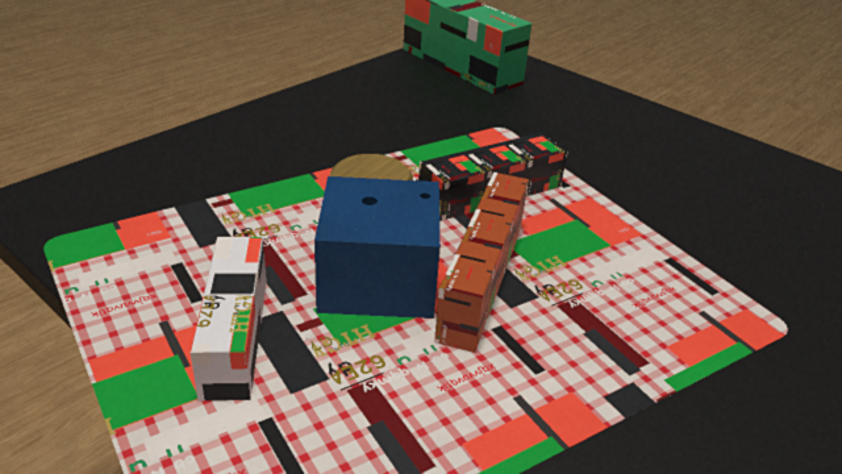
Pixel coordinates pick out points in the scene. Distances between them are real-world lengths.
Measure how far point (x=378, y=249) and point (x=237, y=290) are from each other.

0.114 meters.

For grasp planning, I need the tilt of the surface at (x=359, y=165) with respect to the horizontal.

0 deg.

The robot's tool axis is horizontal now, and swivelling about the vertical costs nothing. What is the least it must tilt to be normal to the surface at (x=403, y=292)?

0 deg.

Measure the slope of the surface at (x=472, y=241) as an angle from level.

0 deg.

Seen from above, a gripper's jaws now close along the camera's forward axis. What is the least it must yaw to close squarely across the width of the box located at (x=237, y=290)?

85 deg.

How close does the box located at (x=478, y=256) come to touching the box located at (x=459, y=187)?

0.021 meters.

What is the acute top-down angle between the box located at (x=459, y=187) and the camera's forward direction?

57 deg.

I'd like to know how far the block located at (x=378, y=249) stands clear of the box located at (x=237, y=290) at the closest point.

0.045 meters.

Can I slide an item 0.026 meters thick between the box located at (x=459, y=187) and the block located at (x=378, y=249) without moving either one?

Yes.

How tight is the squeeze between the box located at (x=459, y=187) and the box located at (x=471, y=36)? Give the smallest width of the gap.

0.194 meters.

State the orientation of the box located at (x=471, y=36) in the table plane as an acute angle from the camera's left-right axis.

49 deg.

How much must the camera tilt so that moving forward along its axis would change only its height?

55 deg.

